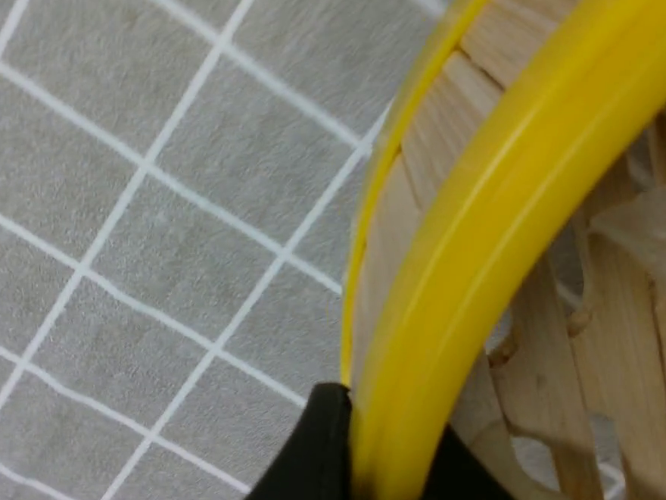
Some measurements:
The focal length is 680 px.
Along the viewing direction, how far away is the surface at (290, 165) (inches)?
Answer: 7.9 in.
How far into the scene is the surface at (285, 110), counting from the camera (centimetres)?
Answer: 19.5 cm.
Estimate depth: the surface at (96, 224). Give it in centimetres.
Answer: 21.0 cm.
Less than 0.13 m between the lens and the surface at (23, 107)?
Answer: Nope.
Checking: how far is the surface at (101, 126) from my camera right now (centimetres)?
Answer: 19.8 cm.
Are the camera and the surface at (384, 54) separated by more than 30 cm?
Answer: Nope.
